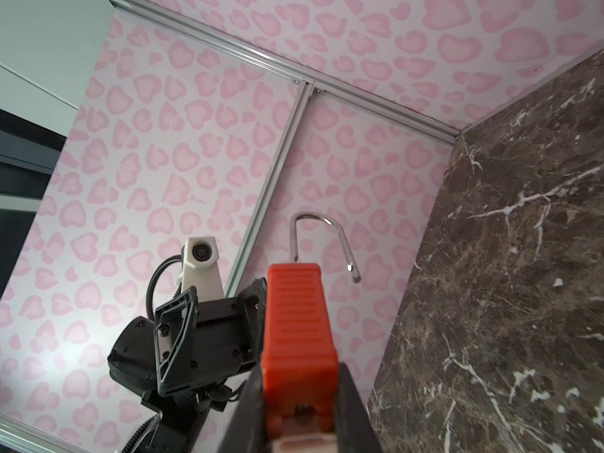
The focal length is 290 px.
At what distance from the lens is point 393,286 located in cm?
75.6

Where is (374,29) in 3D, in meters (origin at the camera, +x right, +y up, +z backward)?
(0.135, 0.348, -0.537)

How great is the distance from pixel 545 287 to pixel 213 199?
2.207 feet

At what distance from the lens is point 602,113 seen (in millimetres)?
336

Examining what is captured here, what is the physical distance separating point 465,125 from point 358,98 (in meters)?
0.27

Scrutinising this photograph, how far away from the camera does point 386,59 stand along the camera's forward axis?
598 millimetres

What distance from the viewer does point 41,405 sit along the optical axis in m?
0.72

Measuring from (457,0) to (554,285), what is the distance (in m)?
0.39

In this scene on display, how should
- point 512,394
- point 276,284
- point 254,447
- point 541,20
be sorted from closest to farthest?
point 254,447
point 276,284
point 512,394
point 541,20

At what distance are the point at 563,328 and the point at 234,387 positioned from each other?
1.805ft

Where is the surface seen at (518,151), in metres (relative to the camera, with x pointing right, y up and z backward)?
(0.339, 0.111, -0.457)

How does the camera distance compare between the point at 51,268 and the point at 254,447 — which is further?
the point at 51,268

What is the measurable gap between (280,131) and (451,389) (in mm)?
626

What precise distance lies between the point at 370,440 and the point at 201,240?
0.957 feet

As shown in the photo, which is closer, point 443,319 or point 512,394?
point 512,394

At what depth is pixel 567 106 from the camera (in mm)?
393

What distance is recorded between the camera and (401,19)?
0.49m

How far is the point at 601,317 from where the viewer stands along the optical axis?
26.9 centimetres

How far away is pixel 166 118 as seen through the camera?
75.8 centimetres

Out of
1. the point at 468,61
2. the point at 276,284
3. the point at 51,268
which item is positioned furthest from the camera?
the point at 51,268

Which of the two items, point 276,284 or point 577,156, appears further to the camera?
point 577,156

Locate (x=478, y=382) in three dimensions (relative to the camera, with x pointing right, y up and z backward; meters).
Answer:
(0.225, -0.185, -0.381)

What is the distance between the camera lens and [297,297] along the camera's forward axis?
3.66 inches
